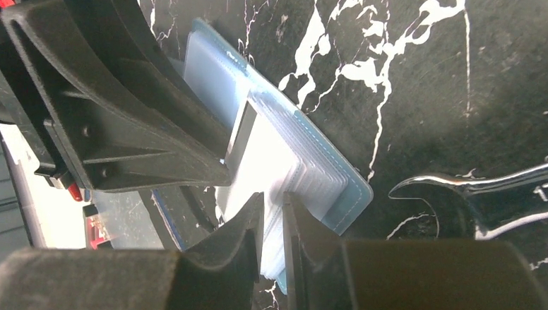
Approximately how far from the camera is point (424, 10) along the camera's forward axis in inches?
4.06

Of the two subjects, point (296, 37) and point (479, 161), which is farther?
point (296, 37)

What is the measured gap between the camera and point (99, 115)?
0.517ft

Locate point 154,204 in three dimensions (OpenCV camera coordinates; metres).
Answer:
(-0.147, 0.061, 0.377)

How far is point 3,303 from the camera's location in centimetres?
3.0

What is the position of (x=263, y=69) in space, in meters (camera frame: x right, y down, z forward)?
(-0.006, -0.048, 0.172)

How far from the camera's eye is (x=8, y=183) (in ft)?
6.794

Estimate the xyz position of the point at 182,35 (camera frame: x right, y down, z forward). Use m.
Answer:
(-0.069, -0.090, 0.233)

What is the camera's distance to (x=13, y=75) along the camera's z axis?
135 mm

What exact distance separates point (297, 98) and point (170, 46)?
0.148 meters

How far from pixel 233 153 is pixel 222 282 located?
0.449 ft

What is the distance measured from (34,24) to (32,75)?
0.022 metres

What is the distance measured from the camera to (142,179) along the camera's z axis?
0.180 meters

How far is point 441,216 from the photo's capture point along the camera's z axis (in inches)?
4.44

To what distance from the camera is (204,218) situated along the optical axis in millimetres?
290

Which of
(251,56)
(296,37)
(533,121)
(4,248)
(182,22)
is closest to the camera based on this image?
(533,121)

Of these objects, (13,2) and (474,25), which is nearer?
(474,25)

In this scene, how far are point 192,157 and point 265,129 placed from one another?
47 millimetres

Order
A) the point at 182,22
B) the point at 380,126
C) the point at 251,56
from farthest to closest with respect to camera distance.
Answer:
the point at 182,22, the point at 251,56, the point at 380,126

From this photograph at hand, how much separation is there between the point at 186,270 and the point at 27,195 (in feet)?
8.665

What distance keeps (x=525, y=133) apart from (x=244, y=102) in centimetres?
11.8

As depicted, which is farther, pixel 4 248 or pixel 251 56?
pixel 4 248

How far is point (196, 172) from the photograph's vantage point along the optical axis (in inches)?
6.98
